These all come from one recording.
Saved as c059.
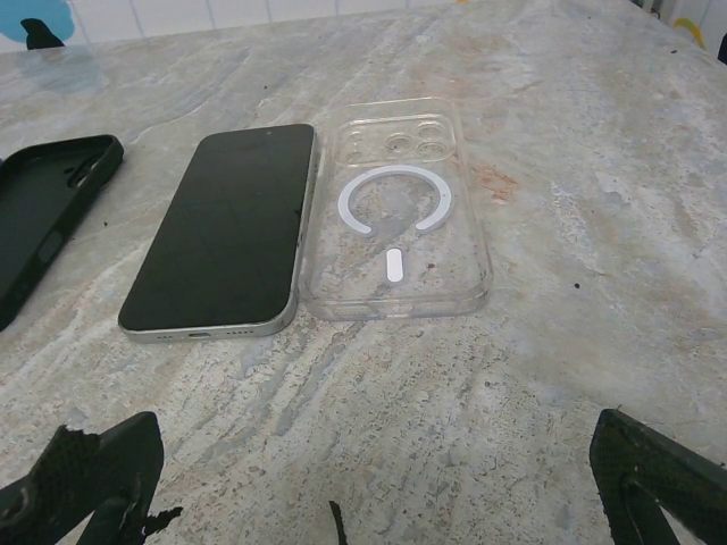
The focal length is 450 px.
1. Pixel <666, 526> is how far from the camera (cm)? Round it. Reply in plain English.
Around 8 cm.
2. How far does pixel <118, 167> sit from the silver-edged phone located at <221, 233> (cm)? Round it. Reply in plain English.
About 12 cm, straight-line.
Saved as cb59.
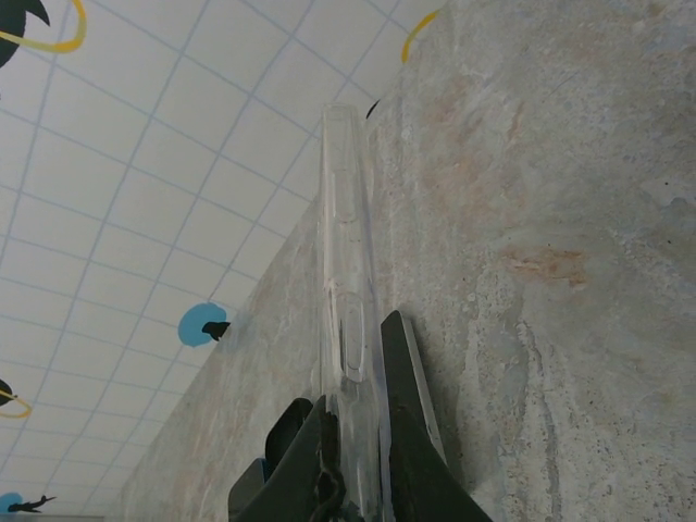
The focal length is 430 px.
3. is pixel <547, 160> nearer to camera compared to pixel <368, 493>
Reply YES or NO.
NO.
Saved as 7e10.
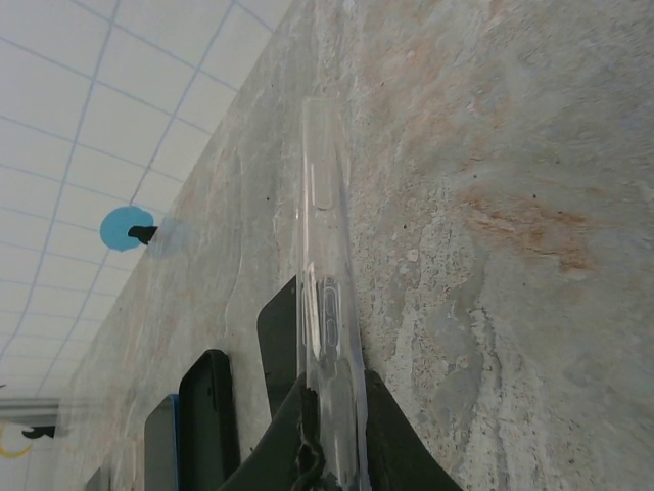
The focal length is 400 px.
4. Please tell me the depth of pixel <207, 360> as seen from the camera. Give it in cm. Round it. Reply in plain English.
That's 29 cm.
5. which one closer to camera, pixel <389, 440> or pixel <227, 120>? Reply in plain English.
Pixel <389, 440> is closer to the camera.
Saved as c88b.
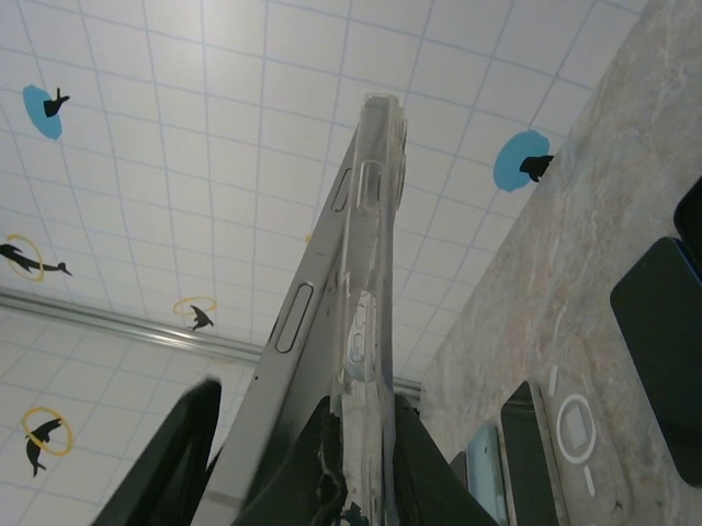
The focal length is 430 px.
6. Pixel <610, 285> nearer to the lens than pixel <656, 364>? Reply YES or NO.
NO.
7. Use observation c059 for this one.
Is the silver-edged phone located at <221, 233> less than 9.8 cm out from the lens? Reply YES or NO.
NO.
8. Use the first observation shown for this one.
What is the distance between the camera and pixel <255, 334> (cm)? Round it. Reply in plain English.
17 cm.
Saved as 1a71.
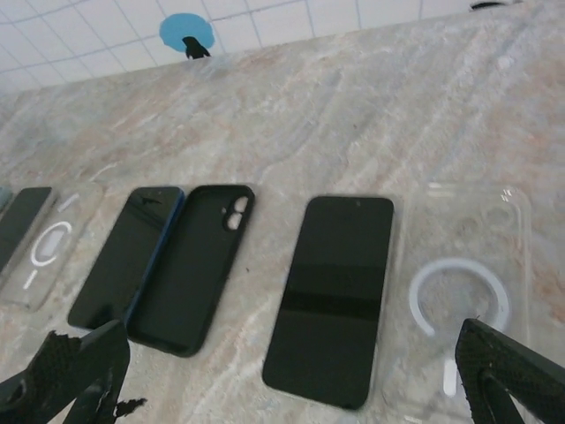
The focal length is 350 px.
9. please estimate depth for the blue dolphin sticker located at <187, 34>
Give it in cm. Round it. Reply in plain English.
Roughly 50 cm from the viewpoint.
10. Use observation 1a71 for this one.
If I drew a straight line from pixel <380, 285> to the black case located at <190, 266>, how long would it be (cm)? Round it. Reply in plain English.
Roughly 16 cm.
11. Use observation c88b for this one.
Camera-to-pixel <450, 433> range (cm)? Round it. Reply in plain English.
65 cm or so.
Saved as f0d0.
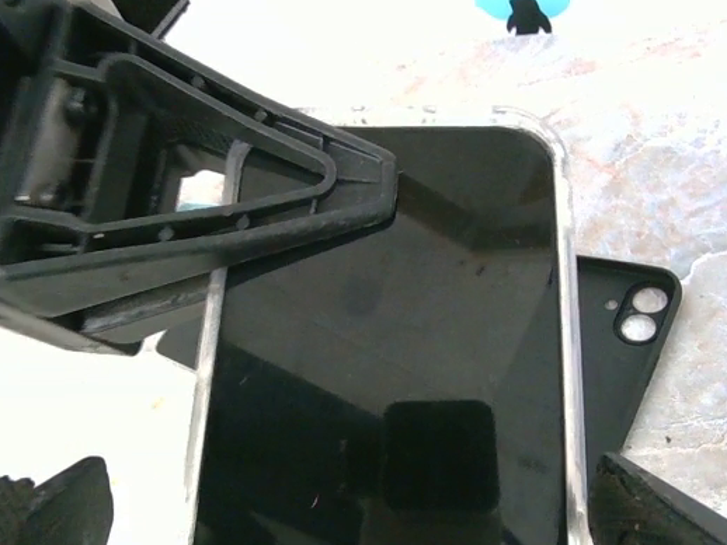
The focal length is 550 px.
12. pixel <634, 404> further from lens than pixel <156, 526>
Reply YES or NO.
NO.
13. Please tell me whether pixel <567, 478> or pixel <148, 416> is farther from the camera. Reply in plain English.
I think pixel <148, 416>.
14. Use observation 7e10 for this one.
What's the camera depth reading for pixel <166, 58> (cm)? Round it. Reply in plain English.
37 cm or so.
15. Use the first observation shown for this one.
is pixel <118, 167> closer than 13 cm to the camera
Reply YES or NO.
NO.
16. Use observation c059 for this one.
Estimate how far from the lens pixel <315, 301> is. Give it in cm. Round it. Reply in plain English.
It's about 18 cm away.
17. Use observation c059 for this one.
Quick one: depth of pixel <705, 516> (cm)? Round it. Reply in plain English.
Looks like 6 cm.
